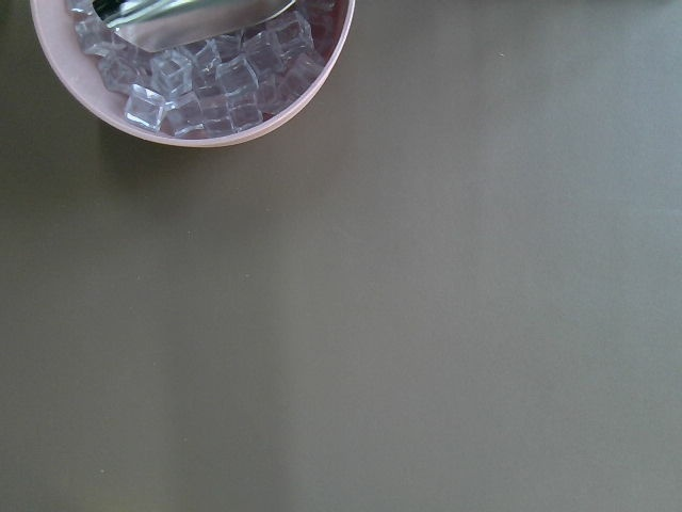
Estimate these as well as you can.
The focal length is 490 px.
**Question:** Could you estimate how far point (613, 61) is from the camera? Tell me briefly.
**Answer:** 39 cm, roughly.

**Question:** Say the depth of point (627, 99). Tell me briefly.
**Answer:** Maybe 39 cm.

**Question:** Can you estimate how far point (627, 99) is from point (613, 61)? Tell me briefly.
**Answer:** Straight line: 3 cm.

